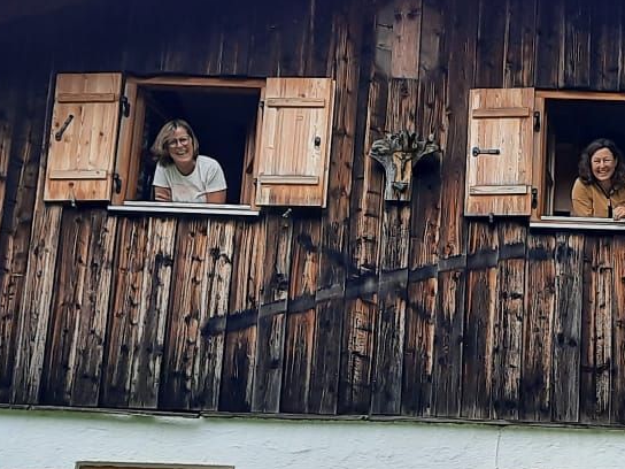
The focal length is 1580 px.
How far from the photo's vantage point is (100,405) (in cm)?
902

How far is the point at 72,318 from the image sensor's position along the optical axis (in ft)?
30.5

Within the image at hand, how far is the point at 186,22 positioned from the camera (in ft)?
32.8

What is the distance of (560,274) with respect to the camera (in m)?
9.05

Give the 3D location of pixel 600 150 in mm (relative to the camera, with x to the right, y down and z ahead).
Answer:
(1762, -521, 9597)

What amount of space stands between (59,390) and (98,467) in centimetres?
50

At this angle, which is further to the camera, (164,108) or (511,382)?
(164,108)

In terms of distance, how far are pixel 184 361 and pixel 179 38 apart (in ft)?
6.95

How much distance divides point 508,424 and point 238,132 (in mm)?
3320

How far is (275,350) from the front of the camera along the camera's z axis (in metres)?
9.04

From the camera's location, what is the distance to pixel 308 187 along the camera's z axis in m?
9.39

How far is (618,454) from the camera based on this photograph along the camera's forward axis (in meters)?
8.56

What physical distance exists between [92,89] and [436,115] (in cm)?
210

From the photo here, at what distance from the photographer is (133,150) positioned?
390 inches

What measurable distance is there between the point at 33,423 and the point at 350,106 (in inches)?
103

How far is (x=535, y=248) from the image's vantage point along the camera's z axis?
29.9 ft

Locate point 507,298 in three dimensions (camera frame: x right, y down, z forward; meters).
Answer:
(1.12, 0.36, 9.01)

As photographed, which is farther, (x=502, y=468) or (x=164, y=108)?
(x=164, y=108)

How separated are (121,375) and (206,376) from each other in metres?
0.49

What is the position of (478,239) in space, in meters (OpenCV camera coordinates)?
(0.97, 0.03, 9.18)
